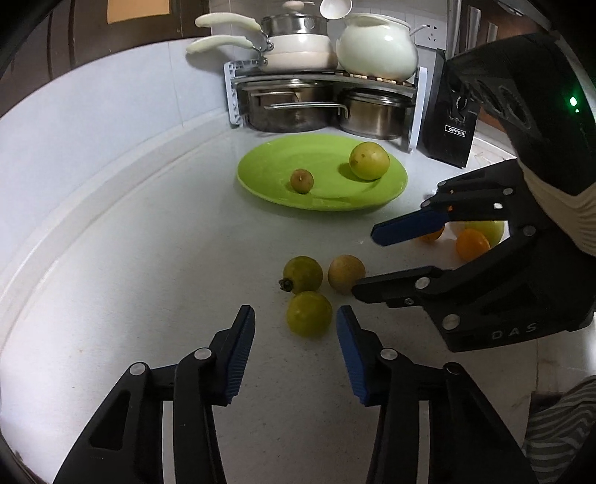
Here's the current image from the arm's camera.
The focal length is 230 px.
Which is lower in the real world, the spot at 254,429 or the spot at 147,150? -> The spot at 254,429
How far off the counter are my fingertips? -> 1 inch
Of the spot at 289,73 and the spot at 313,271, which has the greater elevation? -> The spot at 289,73
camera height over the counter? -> 6 inches
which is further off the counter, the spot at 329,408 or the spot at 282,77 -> The spot at 282,77
